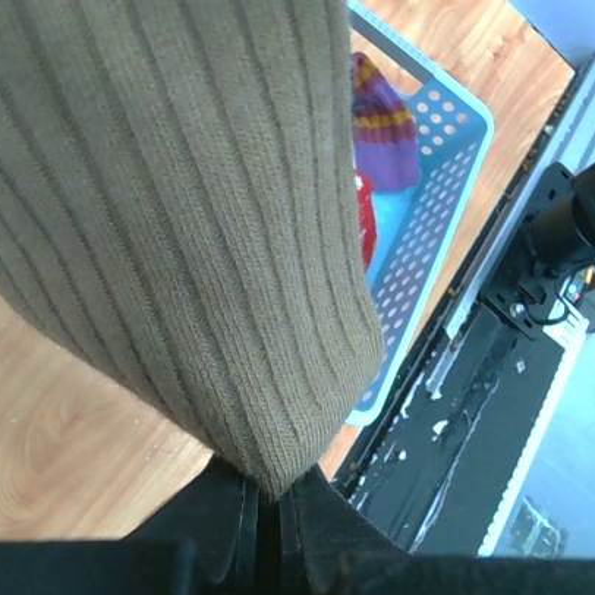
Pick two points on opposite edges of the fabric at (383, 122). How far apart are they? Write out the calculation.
Physical size: about 9.4 cm
Edge pixels: (380, 72), (389, 191)
Apparent size = sqrt((389 - 380)^2 + (191 - 72)^2) = 119 px
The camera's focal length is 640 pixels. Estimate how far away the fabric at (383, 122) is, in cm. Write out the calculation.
Depth = focal length * physical size / apparent size = 640 * 9.4 / 119 = 50.6 cm
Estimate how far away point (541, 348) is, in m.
0.581
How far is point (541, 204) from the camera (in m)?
0.616
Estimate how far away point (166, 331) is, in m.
0.090
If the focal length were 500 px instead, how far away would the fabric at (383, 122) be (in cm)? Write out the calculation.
Depth = focal length * physical size / apparent size = 500 * 9.4 / 119 = 39.5 cm
